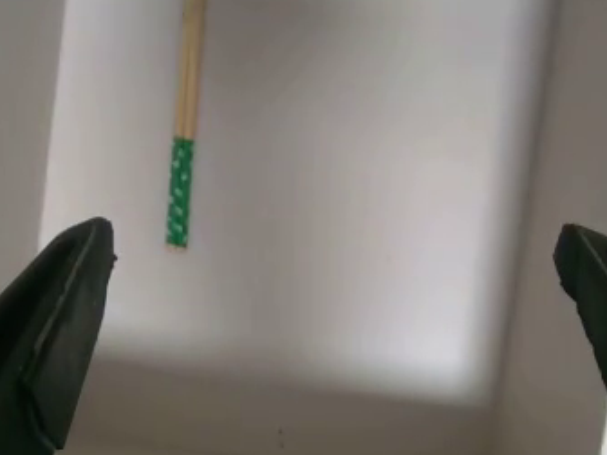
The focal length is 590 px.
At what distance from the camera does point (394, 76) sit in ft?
1.25

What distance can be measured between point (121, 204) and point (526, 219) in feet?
0.86

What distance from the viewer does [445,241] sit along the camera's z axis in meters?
0.39

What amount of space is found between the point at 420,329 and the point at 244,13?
234 millimetres

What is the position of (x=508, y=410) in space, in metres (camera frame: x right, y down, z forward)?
(0.128, 0.115, 0.365)

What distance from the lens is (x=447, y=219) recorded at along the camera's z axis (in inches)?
15.11

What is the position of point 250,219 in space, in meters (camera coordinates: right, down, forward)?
(-0.035, -0.005, 0.391)

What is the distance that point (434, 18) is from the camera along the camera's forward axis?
374 millimetres

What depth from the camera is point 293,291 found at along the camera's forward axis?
391mm

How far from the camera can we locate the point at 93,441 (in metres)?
0.39

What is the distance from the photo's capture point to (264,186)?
1.280 feet

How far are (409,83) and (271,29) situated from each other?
0.09 metres

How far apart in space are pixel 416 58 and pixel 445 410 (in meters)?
0.23

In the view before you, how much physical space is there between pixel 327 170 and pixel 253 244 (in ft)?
0.23

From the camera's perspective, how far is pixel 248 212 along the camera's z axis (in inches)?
15.40

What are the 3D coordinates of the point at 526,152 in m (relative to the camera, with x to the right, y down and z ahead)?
(0.140, -0.047, 0.373)

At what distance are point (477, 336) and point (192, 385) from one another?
19.3cm

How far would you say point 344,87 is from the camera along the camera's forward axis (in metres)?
0.38
